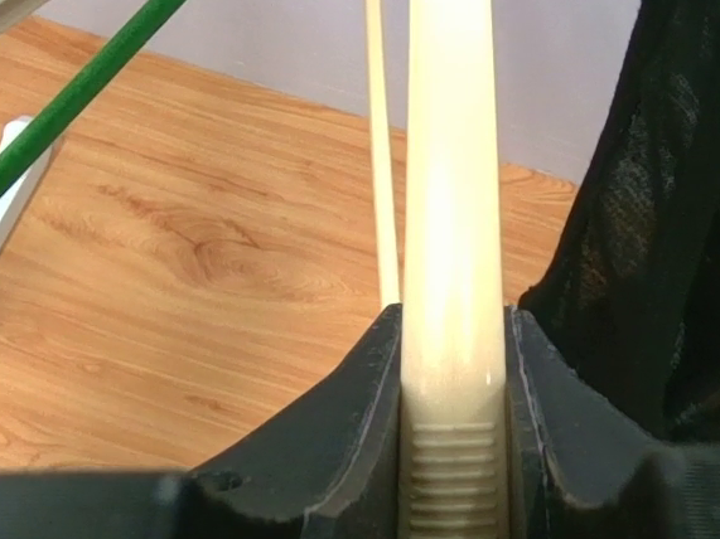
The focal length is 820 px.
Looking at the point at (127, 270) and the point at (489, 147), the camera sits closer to the point at (489, 147).
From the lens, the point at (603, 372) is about 32.7 cm away.
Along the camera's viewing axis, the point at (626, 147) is 28.3 cm out.
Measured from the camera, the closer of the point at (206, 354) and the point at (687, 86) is the point at (687, 86).
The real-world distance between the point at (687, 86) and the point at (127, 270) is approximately 45.7 cm.
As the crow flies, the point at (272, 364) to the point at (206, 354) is 4.7 cm.
